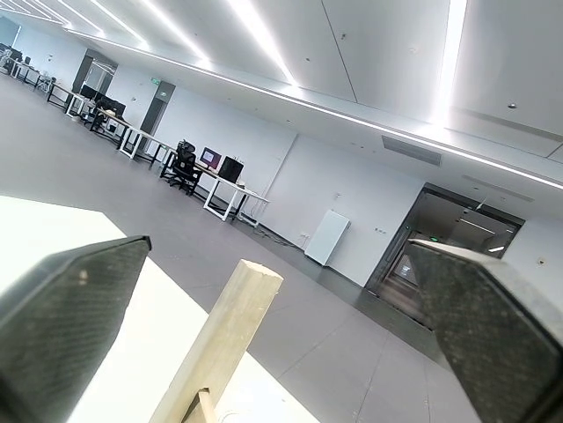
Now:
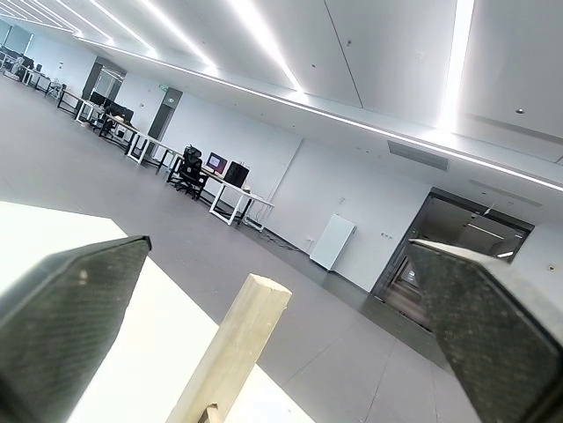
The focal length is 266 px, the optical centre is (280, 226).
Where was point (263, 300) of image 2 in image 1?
[254, 284]
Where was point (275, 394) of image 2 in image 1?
[269, 384]
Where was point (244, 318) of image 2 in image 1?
[236, 302]
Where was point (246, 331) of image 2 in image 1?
[238, 316]
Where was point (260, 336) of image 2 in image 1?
[252, 320]
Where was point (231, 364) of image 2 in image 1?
[223, 348]
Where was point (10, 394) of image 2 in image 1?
on the gripper
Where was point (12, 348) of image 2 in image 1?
on the gripper
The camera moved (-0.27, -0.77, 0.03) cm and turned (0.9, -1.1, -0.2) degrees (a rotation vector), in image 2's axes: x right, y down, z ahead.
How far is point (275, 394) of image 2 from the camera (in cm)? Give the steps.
Same point in image 1: (269, 384)
Lens distortion: small
Corrected for the turn = (269, 384) rotated by (-0.9, 1.1, 0.2) degrees = (273, 390)
Parallax in y = 390 - 394 = -4 px, too small to triangulate
Depth: about 44.4 cm
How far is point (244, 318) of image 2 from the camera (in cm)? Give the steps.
Same point in image 1: (236, 302)
Lens distortion: small
Corrected for the turn = (236, 302) rotated by (-0.9, 1.1, 0.2) degrees = (241, 306)
Parallax in y = 306 - 318 = -12 px
Pixels from centre = 306 - 226 = 80 px
Depth = (focal length * move down - pixels from centre * move ahead) / parallax = (266 * (-0.77) - 80 * 0.03) / (-12) = (-204.82 - 2.4) / (-12) = -207.22 / (-12) = 17.3 cm
